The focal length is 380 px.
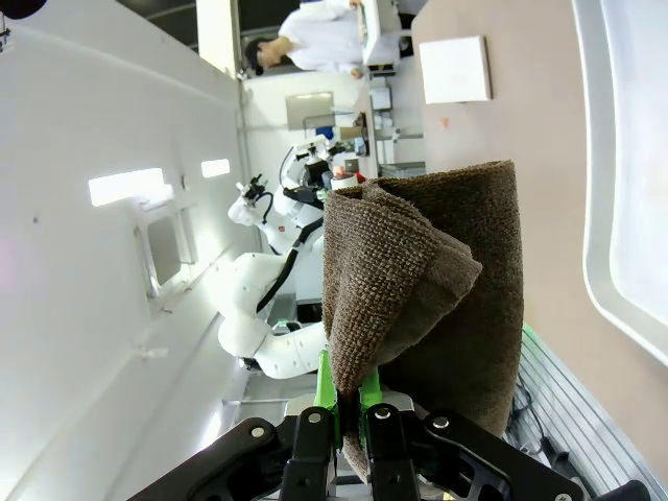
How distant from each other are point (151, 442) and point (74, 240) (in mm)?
1499

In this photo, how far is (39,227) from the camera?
1.619m

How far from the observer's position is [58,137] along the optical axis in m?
1.802

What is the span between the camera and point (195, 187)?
3861mm

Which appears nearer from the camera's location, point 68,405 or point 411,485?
point 411,485

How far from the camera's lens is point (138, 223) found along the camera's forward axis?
8.796ft

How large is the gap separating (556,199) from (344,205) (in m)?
0.386

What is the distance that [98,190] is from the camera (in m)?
2.205

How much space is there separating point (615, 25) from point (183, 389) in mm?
3409

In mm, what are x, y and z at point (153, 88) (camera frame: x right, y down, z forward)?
(-1697, -1609, 3069)

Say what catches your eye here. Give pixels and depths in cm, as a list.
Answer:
- cloth (428, 293): 10.7 cm

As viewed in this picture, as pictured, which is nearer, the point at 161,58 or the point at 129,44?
the point at 129,44

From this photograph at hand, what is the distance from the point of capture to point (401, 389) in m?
0.134

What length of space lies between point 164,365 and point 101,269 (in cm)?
98.0

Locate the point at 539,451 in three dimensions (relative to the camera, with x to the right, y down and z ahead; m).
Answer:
(0.449, 0.422, 0.673)

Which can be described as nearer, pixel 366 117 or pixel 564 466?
pixel 564 466

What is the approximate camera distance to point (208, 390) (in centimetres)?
345.4

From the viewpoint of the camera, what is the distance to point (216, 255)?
13.953ft
